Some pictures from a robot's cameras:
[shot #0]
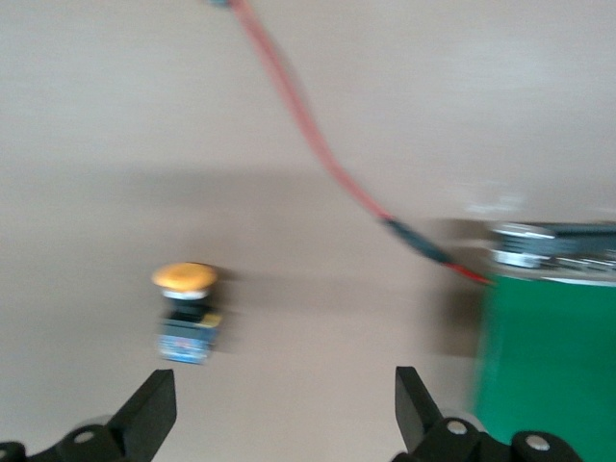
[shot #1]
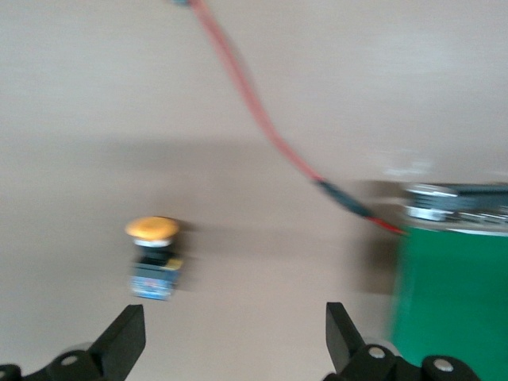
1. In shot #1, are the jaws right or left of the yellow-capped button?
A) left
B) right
B) right
